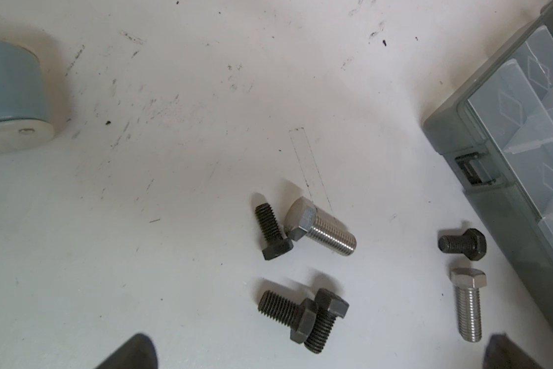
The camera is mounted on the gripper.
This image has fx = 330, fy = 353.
If this photo were turned upside down, would the black hex-head screw near column 330, row 305 show up to the left or right of the short black bolt near column 468, row 243?
Answer: right
In OpenGL-style texture coordinates with v = 0 at the bottom of the image, which has the greater v, the short black bolt near column 468, row 243 or the black hex-head screw near column 330, row 305?
Answer: the short black bolt
To blur out the silver bolt near column 468, row 278 for privacy, which half of the image should I blur, left or right?
Answer: right
If something were placed exactly halfway between the silver bolt near column 468, row 278 and the black hex-head screw near column 330, row 305, would it appear to the right of the silver bolt near column 468, row 278?
Answer: no
If the gripper pushed the short black bolt near column 468, row 243 sideways away from itself, which way would the short black bolt near column 468, row 243 slide, right or left, from the camera's view?
Answer: right
